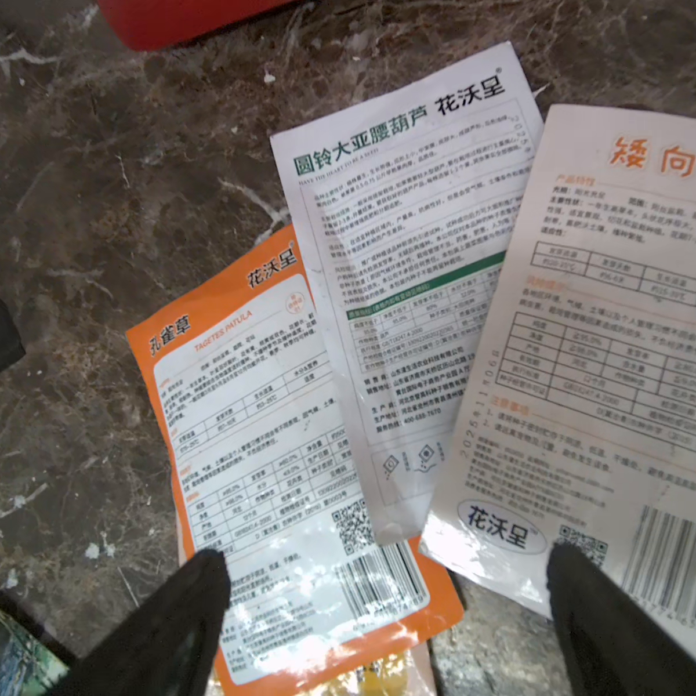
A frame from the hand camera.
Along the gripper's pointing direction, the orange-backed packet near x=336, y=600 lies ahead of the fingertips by 3.2 cm.
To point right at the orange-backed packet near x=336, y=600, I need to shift 2.0 cm left and 6.3 cm down.
